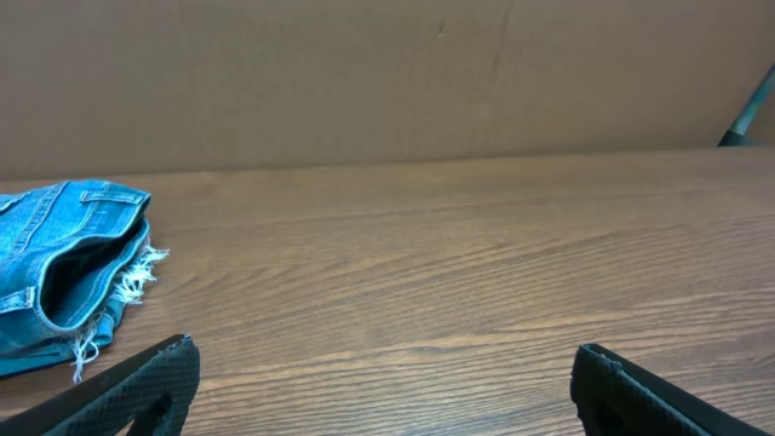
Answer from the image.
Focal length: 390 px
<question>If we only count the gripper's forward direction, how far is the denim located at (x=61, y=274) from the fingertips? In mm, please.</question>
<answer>That'd be 163 mm.</answer>
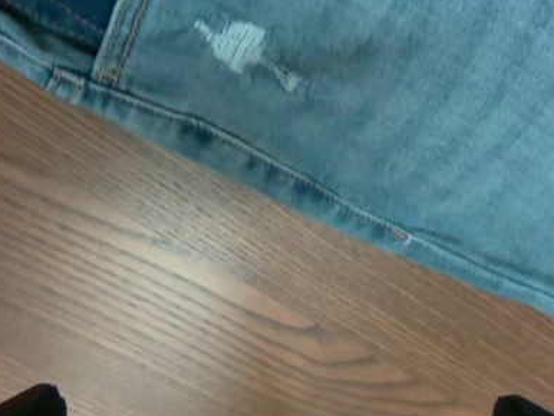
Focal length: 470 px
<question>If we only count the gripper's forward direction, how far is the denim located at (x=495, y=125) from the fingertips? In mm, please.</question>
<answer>That'd be 127 mm.</answer>
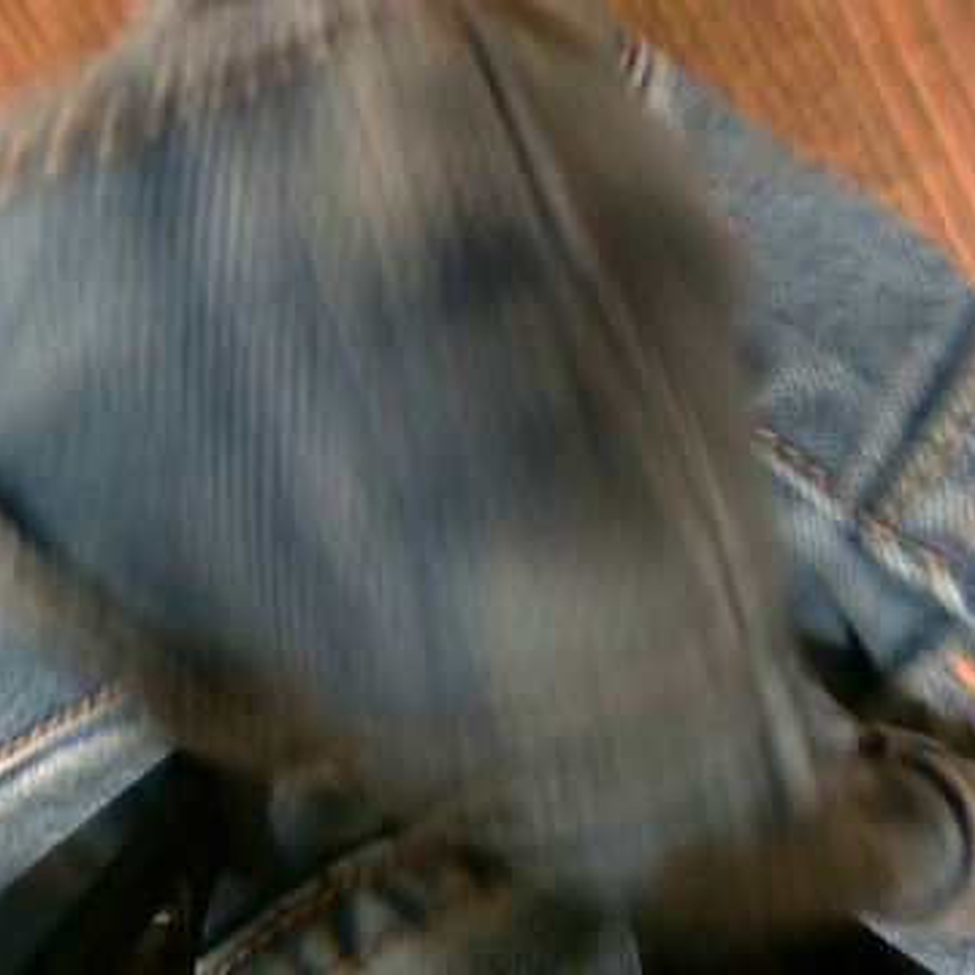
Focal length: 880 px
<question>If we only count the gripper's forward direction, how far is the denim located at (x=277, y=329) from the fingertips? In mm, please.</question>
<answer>That'd be 25 mm.</answer>
